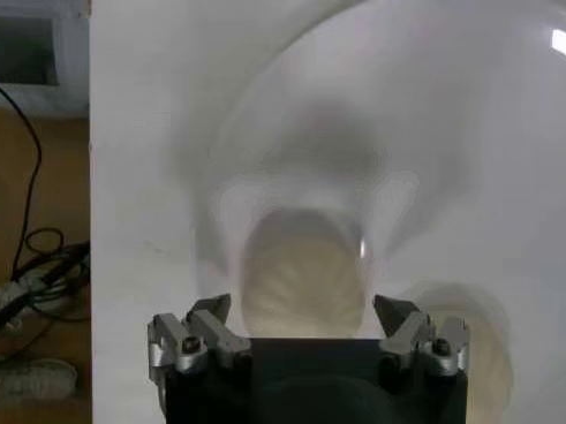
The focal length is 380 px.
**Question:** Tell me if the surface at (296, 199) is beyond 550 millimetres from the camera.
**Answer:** No

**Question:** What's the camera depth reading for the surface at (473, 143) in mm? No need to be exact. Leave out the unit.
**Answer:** 251

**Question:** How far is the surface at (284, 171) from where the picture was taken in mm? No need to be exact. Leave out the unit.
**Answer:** 252

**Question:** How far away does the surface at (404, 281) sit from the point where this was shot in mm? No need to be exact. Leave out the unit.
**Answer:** 266

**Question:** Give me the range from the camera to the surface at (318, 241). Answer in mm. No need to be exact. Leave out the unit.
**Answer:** 259

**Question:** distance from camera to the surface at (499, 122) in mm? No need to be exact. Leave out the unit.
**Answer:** 248

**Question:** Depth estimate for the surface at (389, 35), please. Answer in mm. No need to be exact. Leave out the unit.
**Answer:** 232

